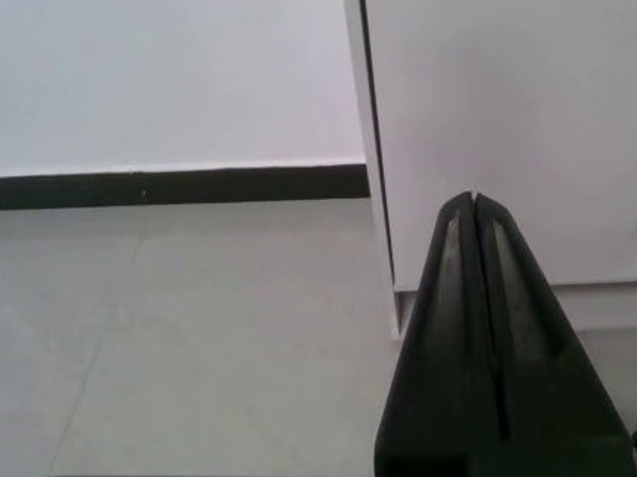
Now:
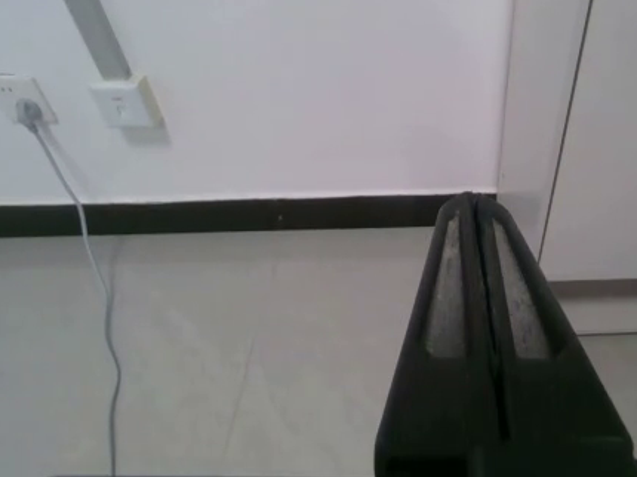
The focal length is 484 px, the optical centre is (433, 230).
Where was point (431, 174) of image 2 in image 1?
[304, 143]
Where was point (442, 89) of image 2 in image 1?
[293, 44]
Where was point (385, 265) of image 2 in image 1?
[255, 249]
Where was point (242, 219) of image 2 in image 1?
[95, 194]
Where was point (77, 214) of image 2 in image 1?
out of view
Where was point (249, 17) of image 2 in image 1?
out of view
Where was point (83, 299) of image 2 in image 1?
out of view
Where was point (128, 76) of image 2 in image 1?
out of view
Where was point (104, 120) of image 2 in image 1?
out of view
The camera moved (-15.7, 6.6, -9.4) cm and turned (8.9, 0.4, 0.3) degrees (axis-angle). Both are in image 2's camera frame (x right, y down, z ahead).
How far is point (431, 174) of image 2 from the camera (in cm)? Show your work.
Same point in image 1: (304, 143)
Lens distortion: small
Without the rotation = (304, 143) rotated by (-8.9, -0.4, -0.3) degrees = (302, 220)
Parallax in x = 302 - 431 = -129 px
Pixels from centre = 302 - 433 = -131 px
Depth = (focal length * move right - pixels from centre * move ahead) / parallax = (484 * (-15.7) - (-131) * (-9.4)) / (-129) = (-7598.8 - 1231.4) / (-129) = -8830.2 / (-129) = 68.5 cm
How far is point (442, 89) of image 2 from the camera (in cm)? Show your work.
Same point in image 1: (293, 44)
Lens distortion: small
Without the rotation = (293, 44) rotated by (-8.9, -0.4, -0.3) degrees = (295, 126)
Parallax in x = 295 - 442 = -147 px
Pixels from centre = 295 - 433 = -138 px
Depth = (focal length * move right - pixels from centre * move ahead) / parallax = (484 * (-15.7) - (-138) * (-9.4)) / (-147) = (-7598.8 - 1297.2) / (-147) = -8896 / (-147) = 60.5 cm
